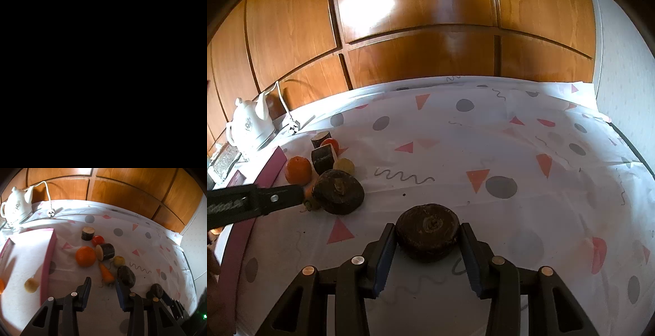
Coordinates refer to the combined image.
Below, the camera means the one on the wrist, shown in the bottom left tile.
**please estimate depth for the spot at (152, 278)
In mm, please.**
Around 178 millimeters

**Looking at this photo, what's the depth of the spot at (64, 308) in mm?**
Around 52 millimeters

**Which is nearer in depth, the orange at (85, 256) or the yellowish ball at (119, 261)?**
The orange

